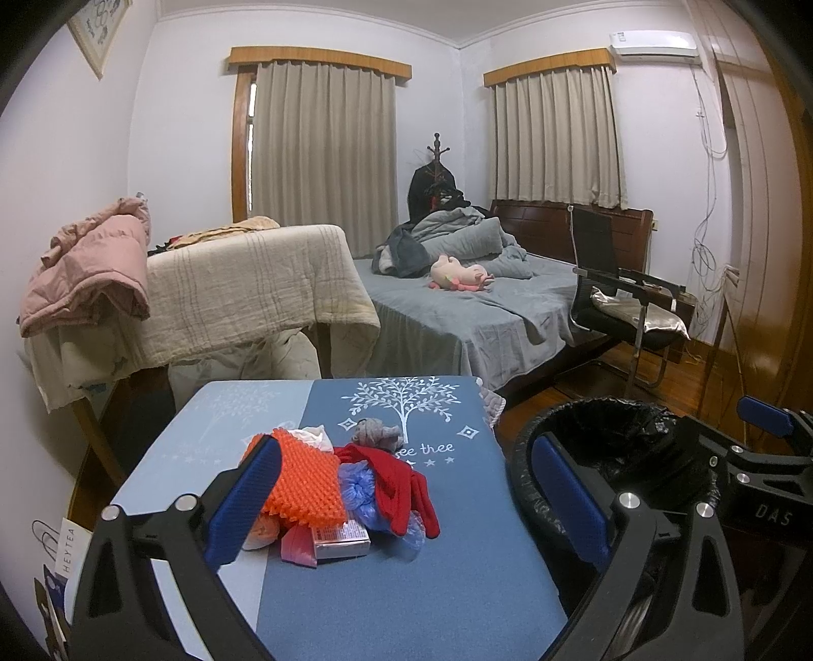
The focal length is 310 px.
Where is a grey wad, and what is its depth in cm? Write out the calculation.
Location: (376, 432)
Opposite edges: (354, 428), (403, 441)
Apparent size = √((403 − 354)² + (441 − 428)²) = 51 px
Real size ≈ 7.1 cm
Depth = focal length × real size / apparent size = 310 × 7.1 / 51 = 43.2 cm
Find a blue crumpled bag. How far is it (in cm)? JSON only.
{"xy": [358, 486], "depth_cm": 29.4}
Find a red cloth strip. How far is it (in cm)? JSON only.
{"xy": [402, 483], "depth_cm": 30.6}
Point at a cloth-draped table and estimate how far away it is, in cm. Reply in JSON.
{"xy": [244, 290], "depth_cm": 71.6}
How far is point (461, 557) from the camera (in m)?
0.269
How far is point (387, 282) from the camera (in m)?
1.655
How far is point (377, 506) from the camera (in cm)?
27.4
